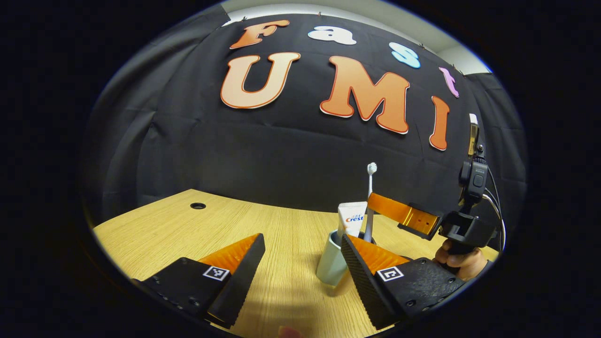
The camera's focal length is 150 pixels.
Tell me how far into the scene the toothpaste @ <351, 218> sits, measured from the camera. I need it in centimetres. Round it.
About 19 centimetres.
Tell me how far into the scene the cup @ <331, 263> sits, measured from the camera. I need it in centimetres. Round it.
About 20 centimetres.
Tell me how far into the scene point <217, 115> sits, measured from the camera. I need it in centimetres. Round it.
About 50 centimetres.
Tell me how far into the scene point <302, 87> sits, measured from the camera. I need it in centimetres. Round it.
About 48 centimetres.
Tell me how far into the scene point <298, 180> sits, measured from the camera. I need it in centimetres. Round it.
About 56 centimetres.
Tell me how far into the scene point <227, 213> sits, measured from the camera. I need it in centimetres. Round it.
About 44 centimetres.
